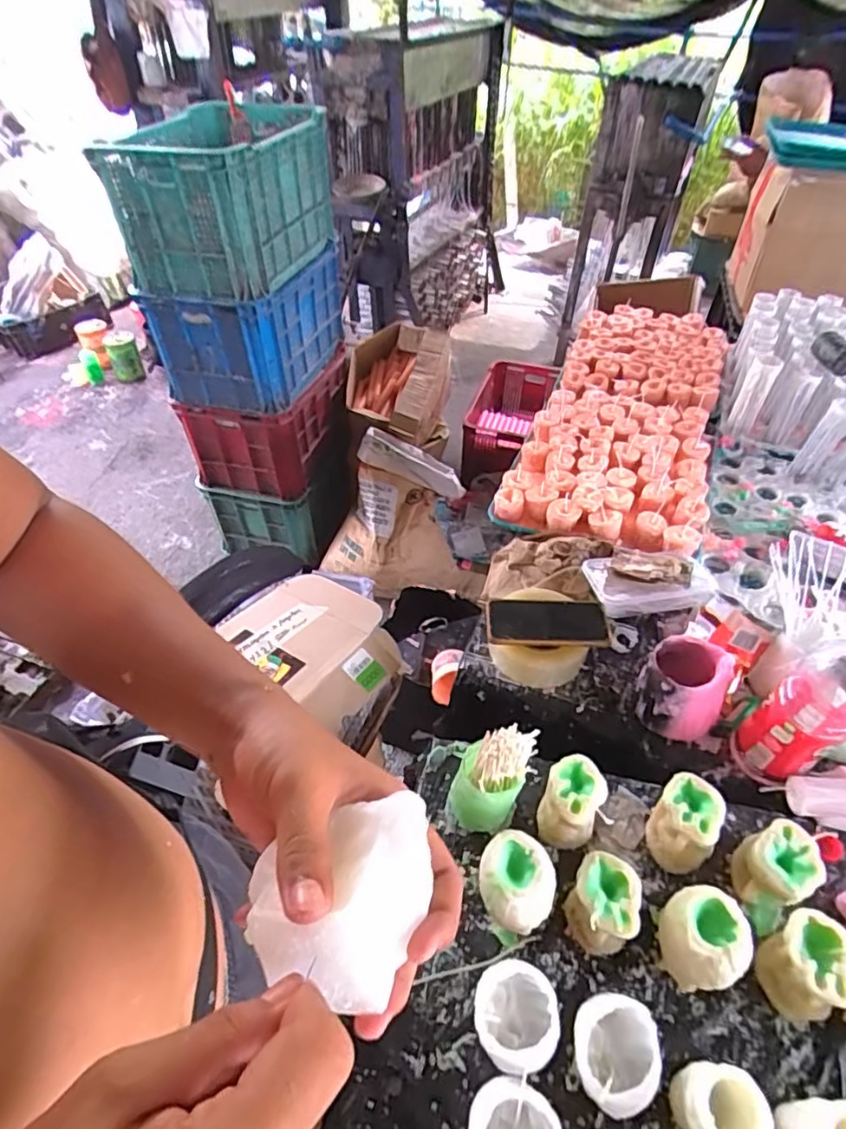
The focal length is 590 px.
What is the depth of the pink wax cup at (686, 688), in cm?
72.3
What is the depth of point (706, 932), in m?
0.523
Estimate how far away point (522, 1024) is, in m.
0.488
